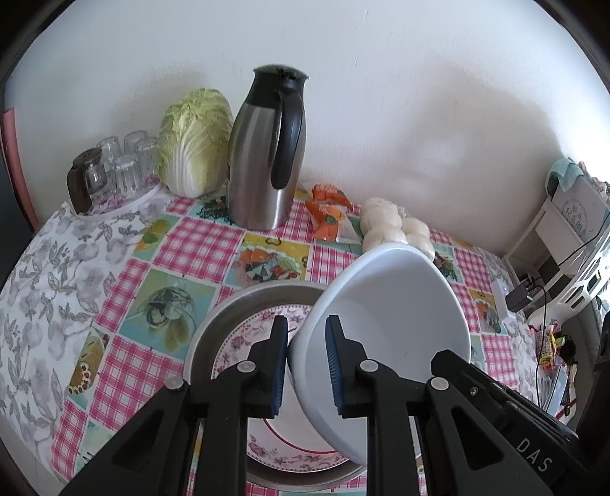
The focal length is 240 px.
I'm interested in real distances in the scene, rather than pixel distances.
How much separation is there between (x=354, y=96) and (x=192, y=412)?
0.53m

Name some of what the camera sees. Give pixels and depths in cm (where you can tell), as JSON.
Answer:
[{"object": "steel thermos jug", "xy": [267, 160]}, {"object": "large white bowl", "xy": [393, 317], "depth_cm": 14.8}, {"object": "cabbage", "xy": [195, 141], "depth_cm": 31.2}]

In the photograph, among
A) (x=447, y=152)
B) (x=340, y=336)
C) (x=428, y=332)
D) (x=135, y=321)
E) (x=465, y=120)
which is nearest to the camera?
(x=340, y=336)

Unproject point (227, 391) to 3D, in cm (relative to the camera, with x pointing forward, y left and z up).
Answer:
(6.4, 2.5, -4.2)

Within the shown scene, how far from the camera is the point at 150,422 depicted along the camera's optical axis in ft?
0.15

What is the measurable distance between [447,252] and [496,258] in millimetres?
280

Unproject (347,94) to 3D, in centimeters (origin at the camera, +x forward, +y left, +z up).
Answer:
(38.4, -8.9, 34.3)

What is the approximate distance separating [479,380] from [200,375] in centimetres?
22.1

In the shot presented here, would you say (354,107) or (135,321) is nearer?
(135,321)

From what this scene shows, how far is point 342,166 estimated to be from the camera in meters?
0.51

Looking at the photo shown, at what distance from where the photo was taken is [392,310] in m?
0.15

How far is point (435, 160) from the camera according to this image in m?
0.46

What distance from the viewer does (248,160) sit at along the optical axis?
0.32 metres

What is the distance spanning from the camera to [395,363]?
0.482ft

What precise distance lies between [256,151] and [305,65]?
0.24 metres

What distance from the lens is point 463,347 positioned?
0.12 metres

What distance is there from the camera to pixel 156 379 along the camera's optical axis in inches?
8.39
